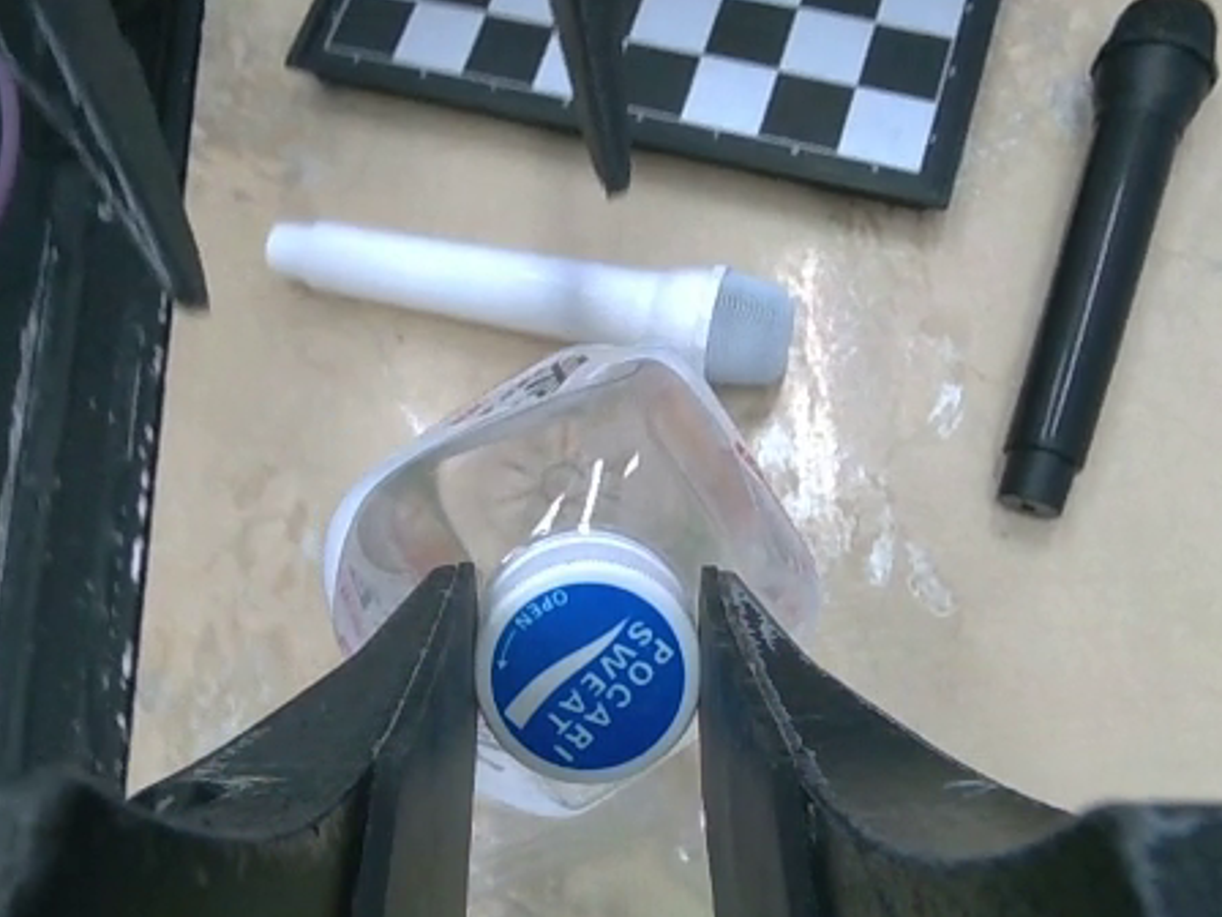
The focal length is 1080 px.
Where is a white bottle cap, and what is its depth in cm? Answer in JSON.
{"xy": [590, 667], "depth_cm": 12.9}
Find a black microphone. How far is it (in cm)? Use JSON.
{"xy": [1155, 75], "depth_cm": 43.5}
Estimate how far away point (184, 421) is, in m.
0.478
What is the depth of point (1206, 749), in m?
0.394
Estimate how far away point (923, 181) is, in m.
0.454
